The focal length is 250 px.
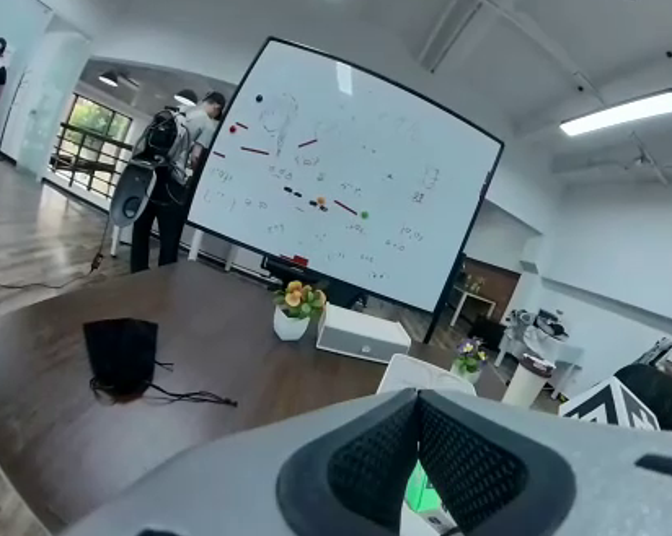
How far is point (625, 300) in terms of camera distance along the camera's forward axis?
1.498 meters

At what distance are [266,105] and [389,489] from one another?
1.197 m

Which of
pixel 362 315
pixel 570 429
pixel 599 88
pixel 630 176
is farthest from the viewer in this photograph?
pixel 630 176

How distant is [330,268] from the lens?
3.379 ft

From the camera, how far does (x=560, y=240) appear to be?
2.697 meters

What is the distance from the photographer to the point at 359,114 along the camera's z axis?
921 millimetres

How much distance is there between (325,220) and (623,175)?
3820mm

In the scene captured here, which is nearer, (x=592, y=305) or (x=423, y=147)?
(x=423, y=147)

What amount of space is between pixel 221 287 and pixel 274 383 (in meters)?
0.428

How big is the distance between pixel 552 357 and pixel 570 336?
2.471 feet

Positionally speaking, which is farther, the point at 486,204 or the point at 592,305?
the point at 486,204

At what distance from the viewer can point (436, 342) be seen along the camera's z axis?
316.9 centimetres

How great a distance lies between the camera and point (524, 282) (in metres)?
3.267

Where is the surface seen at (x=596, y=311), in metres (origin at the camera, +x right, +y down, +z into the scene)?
(3.069, 0.555, 1.875)

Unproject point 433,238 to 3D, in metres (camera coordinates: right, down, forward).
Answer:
(0.402, -0.127, 0.973)

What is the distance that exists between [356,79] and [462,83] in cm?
291.0

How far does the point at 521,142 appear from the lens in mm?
2722

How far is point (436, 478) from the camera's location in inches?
2.98

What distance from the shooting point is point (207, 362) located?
440mm

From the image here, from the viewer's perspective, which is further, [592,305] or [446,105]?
[446,105]

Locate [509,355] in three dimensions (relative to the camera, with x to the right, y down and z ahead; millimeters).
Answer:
(2500, 1353, 2910)

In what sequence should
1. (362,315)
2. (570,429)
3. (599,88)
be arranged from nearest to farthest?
(570,429) < (362,315) < (599,88)

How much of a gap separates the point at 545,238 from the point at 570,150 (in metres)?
1.452
